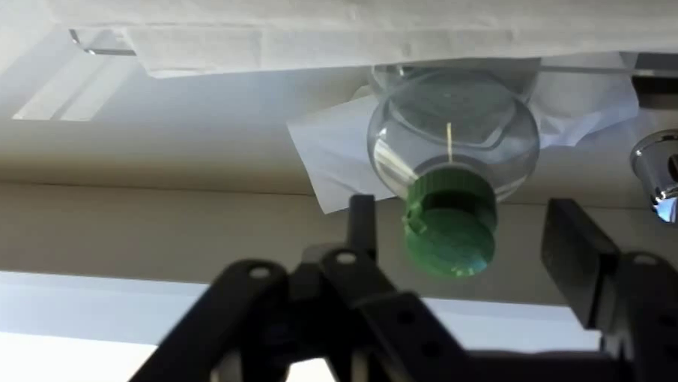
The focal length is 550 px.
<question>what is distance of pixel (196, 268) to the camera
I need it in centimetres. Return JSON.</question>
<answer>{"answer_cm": 45.0}</answer>
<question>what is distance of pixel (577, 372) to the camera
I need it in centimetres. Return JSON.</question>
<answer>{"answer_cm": 9.2}</answer>
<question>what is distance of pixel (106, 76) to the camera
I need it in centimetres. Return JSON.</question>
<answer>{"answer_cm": 43.0}</answer>
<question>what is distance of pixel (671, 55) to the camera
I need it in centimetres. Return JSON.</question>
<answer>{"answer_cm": 17.8}</answer>
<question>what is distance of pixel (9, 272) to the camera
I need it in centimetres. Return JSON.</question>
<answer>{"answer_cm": 46.6}</answer>
